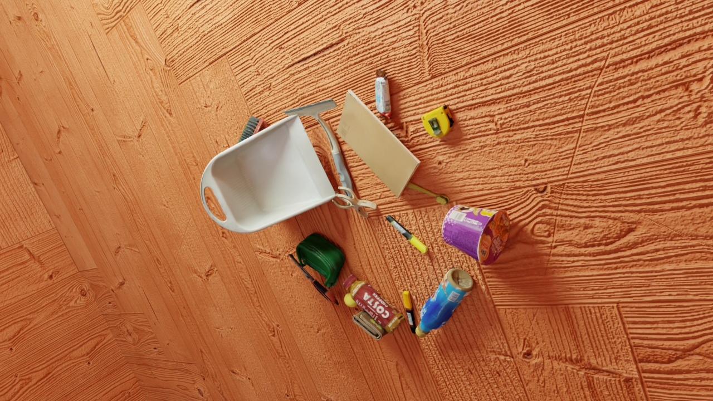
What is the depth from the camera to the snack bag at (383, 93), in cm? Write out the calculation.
Edges: (379, 69), (385, 117)
Actual size across the line of sight: about 10.0 cm
Size in pixels = sqrt((385 - 379)^2 + (117 - 69)^2) = 48 px
Focal length: about 510 px
Distance = focal length * actual size / size in pixels = 510 * 10.0 / 48 = 106.2 cm
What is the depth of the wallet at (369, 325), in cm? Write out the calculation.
Edges: (356, 313), (381, 338)
Actual size across the line of sight: about 9.0 cm
Size in pixels = sqrt((381 - 356)^2 + (338 - 313)^2) = 35 px
Distance = focal length * actual size / size in pixels = 510 * 9.0 / 35 = 131.1 cm
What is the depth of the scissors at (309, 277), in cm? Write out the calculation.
Edges: (288, 255), (337, 304)
Actual size across the line of sight: about 18.3 cm
Size in pixels = sqrt((337 - 288)^2 + (304 - 255)^2) = 69 px
Distance = focal length * actual size / size in pixels = 510 * 18.3 / 69 = 135.3 cm
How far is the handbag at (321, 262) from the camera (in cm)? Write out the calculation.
Edges: (298, 243), (338, 278)
Actual size across the line of sight: about 14.0 cm
Size in pixels = sqrt((338 - 298)^2 + (278 - 243)^2) = 53 px
Distance = focal length * actual size / size in pixels = 510 * 14.0 / 53 = 134.7 cm
